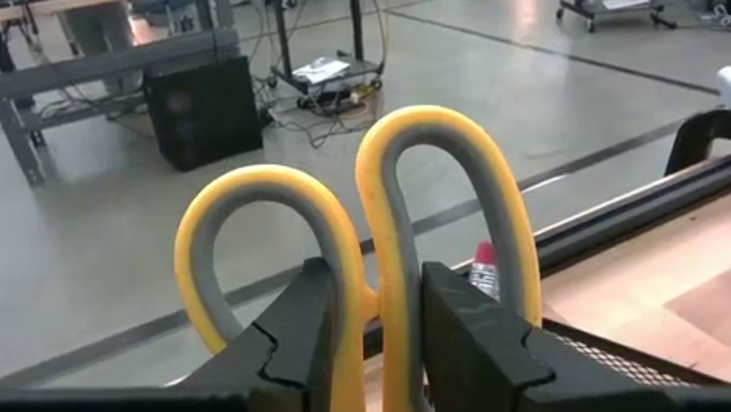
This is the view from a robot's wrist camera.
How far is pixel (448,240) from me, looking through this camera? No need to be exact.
64 inches.

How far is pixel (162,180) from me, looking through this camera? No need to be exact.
90 inches.

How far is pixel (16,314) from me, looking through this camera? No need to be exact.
62 inches.

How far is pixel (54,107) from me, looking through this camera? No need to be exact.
98 inches.

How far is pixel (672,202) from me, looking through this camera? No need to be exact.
14 inches.

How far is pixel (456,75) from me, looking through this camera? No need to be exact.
109 inches.

